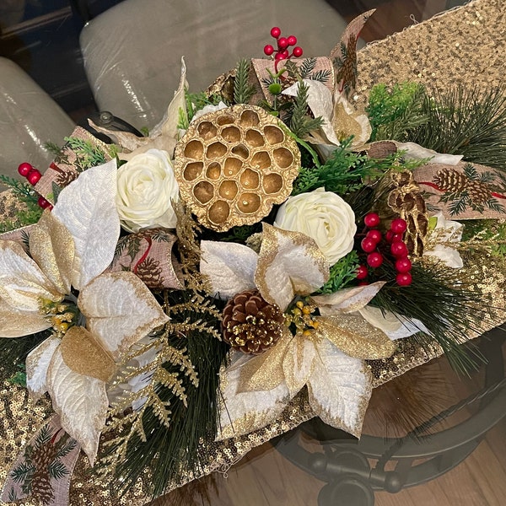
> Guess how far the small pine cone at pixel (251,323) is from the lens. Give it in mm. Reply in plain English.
In this image, the depth of the small pine cone at pixel (251,323) is roughly 648 millimetres.
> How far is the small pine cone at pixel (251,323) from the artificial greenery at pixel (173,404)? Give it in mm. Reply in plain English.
The small pine cone at pixel (251,323) and the artificial greenery at pixel (173,404) are 99 millimetres apart.
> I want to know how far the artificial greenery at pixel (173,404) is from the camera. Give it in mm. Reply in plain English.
In this image, the depth of the artificial greenery at pixel (173,404) is roughly 677 millimetres.
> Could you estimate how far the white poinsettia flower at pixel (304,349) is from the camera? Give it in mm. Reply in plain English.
The white poinsettia flower at pixel (304,349) is at a depth of 687 millimetres.
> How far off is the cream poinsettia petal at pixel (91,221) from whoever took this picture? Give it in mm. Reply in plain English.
The cream poinsettia petal at pixel (91,221) appears at a camera distance of 654 millimetres.
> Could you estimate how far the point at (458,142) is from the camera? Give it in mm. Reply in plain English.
From the viewpoint of this photo, the point at (458,142) is 765 millimetres away.
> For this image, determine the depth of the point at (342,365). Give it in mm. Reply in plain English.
The point at (342,365) appears at a camera distance of 699 millimetres.
